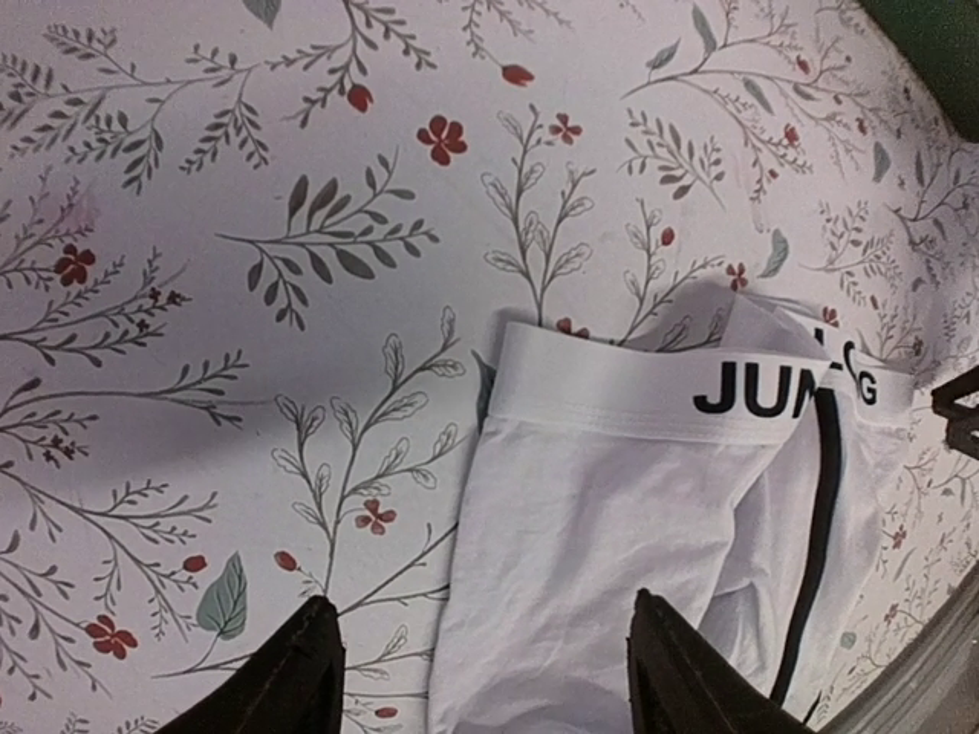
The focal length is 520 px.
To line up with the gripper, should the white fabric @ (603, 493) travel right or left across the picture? Left
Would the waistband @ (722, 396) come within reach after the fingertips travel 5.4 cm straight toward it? No
